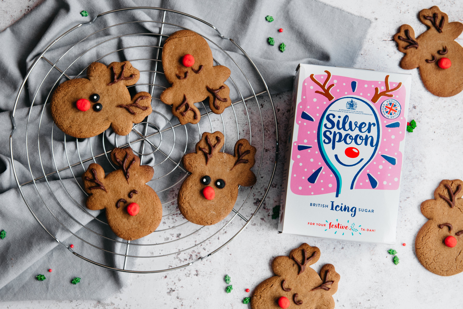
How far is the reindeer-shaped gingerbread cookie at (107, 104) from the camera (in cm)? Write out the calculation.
Endpoints: (50, 100), (151, 100)
Physical size ≈ 10.1 cm
Size in pixels = 151 − 50 = 101 px
Focal length ≈ 690 px
Depth = focal length × physical size / size in pixels = 690 × 10.1 / 101 = 69.0 cm
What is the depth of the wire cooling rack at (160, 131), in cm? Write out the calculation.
Endpoints: (8, 140), (278, 140)
Physical size ≈ 28.0 cm
Size in pixels = 278 − 8 = 270 px
Depth = focal length × physical size / size in pixels = 690 × 28.0 / 270 = 71.6 cm
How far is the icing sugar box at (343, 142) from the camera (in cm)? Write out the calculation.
Endpoints: (352, 68), (335, 239)
Physical size ≈ 16.9 cm
Size in pixels = √((352 − 335)² + (239 − 68)²) = 172 px
Depth = focal length × physical size / size in pixels = 690 × 16.9 / 172 = 67.8 cm
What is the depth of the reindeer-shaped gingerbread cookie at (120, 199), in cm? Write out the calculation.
Endpoints: (127, 147), (127, 240)
Physical size ≈ 9.4 cm
Size in pixels = 240 − 147 = 93 px
Depth = focal length × physical size / size in pixels = 690 × 9.4 / 93 = 69.7 cm
